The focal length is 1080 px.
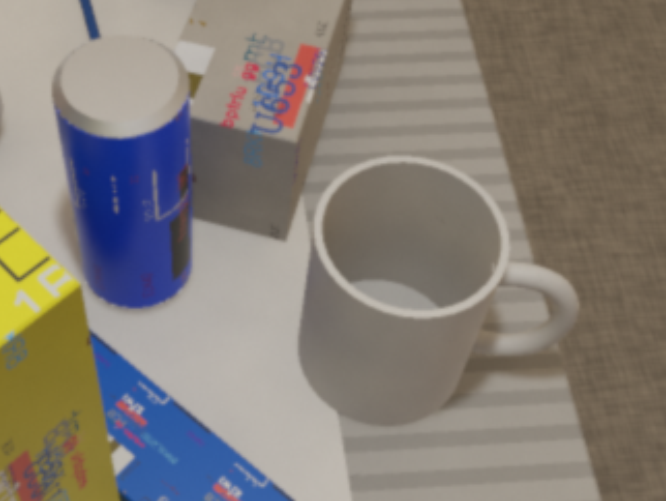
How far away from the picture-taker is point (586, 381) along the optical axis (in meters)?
1.448

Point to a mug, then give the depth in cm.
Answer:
[410,263], 50.3 cm

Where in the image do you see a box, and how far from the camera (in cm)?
(263,75), 48.5 cm

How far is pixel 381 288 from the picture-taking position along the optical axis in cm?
51.7

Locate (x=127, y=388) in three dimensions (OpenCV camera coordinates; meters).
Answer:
(-0.084, 0.056, 0.437)

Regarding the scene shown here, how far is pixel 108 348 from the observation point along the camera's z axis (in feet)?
1.463

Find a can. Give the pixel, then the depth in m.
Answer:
(127, 166), 0.408 m

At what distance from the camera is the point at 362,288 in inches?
20.30

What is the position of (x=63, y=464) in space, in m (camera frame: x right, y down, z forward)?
(-0.075, 0.060, 0.298)

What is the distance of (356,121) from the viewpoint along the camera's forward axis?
57.9 cm

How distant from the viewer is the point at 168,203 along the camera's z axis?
441mm

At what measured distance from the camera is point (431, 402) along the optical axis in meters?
0.474

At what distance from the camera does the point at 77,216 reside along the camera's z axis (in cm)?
45.2
